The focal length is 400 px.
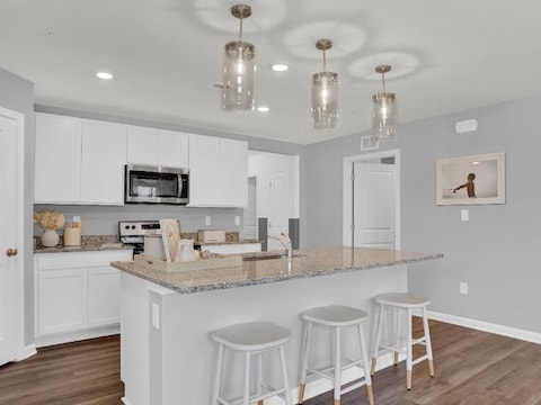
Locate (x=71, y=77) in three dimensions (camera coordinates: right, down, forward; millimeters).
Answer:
(-1590, -1004, 3189)

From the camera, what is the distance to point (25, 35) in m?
2.46

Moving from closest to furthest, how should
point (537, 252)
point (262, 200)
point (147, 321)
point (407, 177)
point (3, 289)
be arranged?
point (147, 321), point (3, 289), point (537, 252), point (407, 177), point (262, 200)

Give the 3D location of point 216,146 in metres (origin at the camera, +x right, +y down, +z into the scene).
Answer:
(-0.67, -0.69, 5.01)

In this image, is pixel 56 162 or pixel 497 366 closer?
pixel 497 366

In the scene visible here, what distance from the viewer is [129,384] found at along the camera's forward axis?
2.41 metres

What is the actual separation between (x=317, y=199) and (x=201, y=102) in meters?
2.72

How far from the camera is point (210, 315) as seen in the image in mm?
2186

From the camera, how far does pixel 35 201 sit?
3759mm

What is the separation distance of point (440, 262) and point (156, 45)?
364cm

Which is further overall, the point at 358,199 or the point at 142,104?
the point at 358,199

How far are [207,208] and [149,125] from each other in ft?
4.25

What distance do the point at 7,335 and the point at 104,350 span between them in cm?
76

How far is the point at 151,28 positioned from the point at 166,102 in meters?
1.58

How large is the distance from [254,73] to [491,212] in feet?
10.2

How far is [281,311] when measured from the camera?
8.24 ft

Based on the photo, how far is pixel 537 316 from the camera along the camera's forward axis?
12.4ft

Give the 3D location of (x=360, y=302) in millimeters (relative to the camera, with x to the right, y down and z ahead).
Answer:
(662, 739, 3004)

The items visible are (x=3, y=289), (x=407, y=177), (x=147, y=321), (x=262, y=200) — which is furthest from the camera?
(x=262, y=200)

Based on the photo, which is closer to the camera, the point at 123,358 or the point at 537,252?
the point at 123,358

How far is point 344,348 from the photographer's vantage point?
288 centimetres

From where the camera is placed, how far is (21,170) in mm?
3211

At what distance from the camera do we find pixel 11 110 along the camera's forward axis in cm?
313
